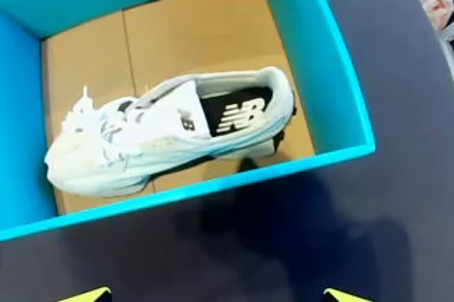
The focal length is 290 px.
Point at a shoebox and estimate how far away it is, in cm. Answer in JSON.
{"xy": [43, 20], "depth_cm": 31.1}
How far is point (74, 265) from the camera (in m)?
0.36
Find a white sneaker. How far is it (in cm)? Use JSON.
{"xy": [108, 151], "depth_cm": 26.9}
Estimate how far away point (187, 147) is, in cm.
25.7
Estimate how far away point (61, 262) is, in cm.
36.2
